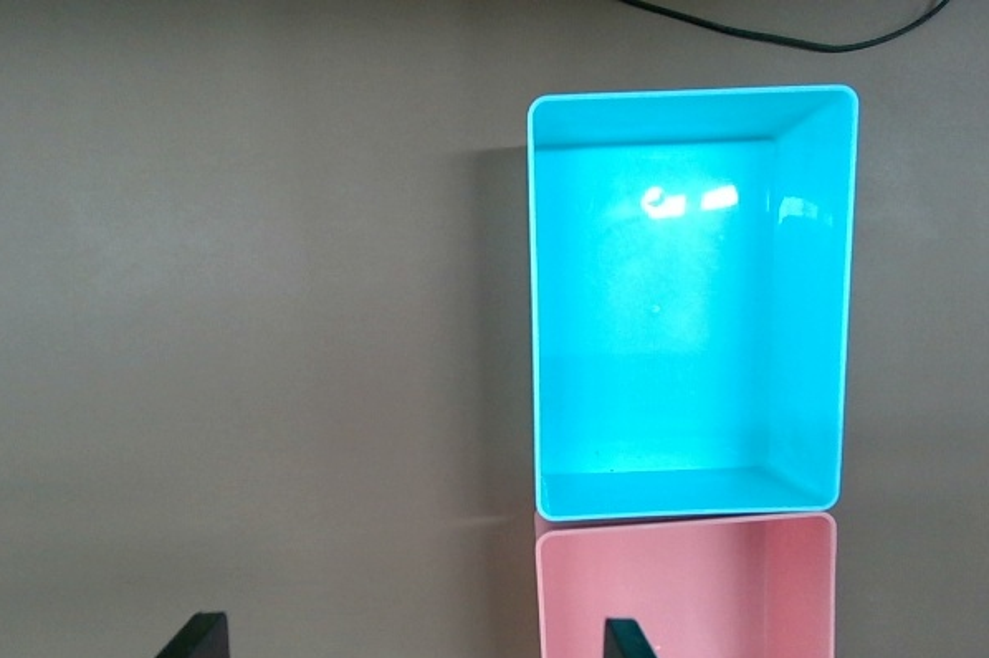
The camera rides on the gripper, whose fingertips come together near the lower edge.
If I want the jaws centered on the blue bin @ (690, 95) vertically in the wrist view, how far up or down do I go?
245 mm up
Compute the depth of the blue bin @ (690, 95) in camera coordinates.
463 mm
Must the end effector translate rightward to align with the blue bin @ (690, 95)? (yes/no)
Yes
